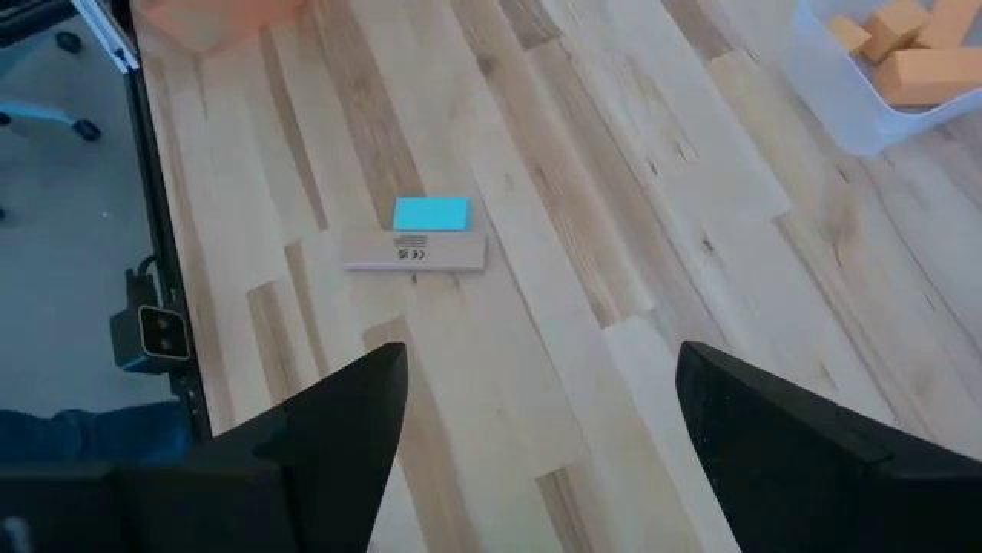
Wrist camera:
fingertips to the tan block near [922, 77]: Right: 11.9 inches / up: 2.6 inches / forward: 11.7 inches
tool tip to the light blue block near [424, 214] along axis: 12.3 inches
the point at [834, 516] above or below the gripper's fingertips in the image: Below
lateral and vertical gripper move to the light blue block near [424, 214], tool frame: Left: 2.8 inches / down: 1.5 inches
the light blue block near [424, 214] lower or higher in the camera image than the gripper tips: Higher
